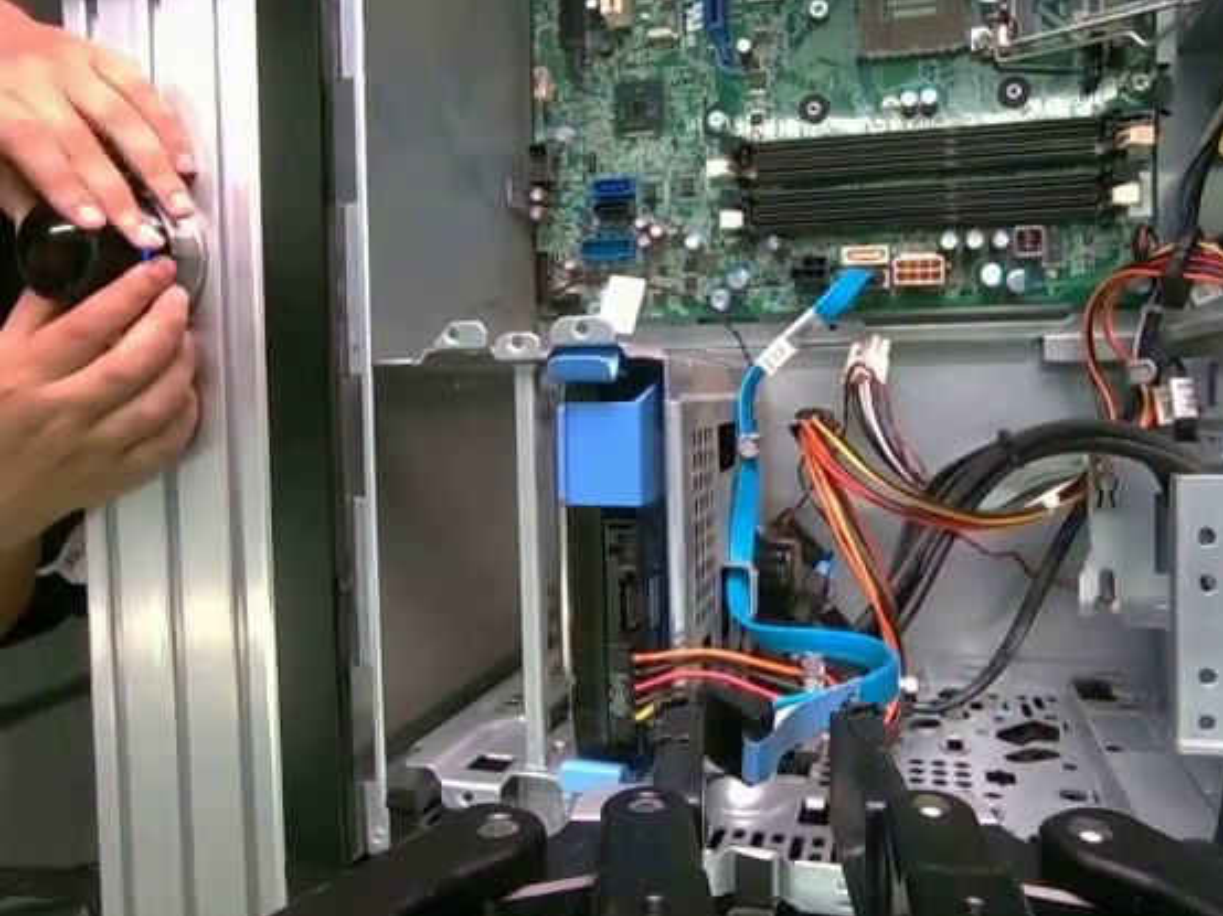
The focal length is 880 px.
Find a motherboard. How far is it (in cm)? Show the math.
Pixel: (806, 76)
Opposite edges: (535, 97), (1160, 97)
Size in the image = 1160 - 535 = 625 px
Actual size ~ 24.7 cm
Depth = focal length * actual size / size in the image = 880 * 24.7 / 625 = 34.8 cm
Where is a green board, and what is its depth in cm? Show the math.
Pixel: (625, 113)
Opposite edges: (537, 96), (1144, 96)
Size in the image = 1144 - 537 = 607 px
Actual size ~ 24.0 cm
Depth = focal length * actual size / size in the image = 880 * 24.0 / 607 = 34.8 cm
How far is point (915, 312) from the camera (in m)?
0.344
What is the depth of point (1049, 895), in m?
0.100
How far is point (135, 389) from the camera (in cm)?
40.6
